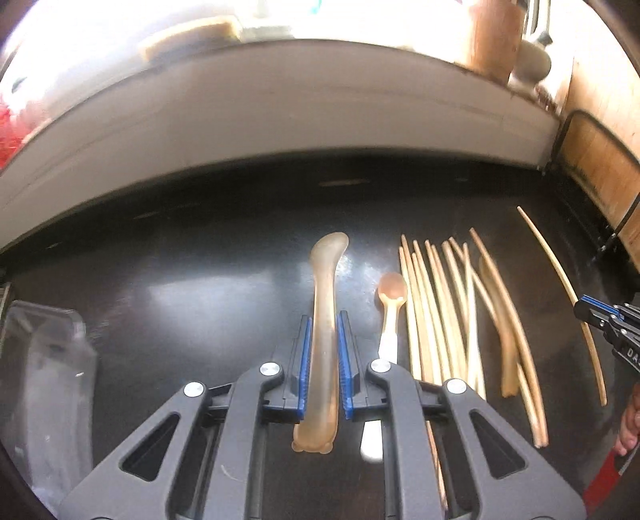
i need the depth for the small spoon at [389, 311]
It's 187 mm away.
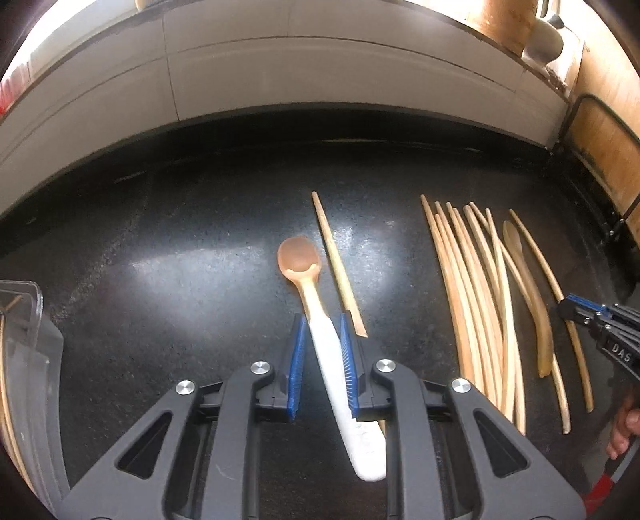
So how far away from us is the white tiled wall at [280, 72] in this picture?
About 179 mm from the camera.
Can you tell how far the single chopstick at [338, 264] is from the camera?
Around 150 mm.
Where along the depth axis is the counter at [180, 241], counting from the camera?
Close to 154 mm.
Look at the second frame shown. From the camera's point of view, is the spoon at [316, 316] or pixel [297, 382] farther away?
Farther: the spoon at [316, 316]
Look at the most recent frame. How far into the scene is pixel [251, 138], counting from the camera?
Approximately 218 mm.
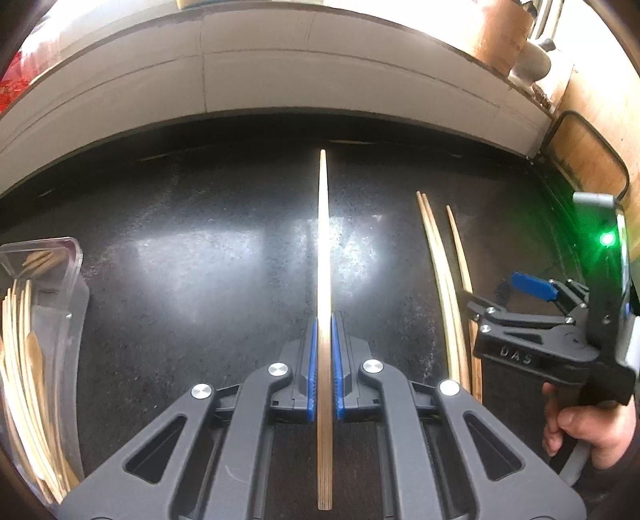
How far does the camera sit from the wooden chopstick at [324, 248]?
Somewhere near 151 mm.
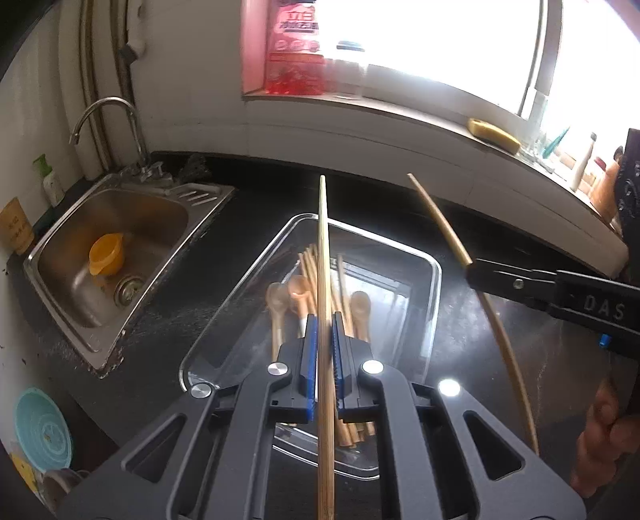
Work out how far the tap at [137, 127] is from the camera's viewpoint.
435 mm from the camera.
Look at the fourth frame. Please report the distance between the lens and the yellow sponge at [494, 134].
Somewhere near 304 mm.
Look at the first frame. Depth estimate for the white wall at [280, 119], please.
233 mm or so.
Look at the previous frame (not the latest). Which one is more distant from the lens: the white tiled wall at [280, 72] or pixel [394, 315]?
The white tiled wall at [280, 72], by depth.
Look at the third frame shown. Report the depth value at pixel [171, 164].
Depth: 221 mm.
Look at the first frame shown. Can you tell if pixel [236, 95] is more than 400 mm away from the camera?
nope
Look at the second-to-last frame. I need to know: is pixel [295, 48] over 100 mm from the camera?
yep
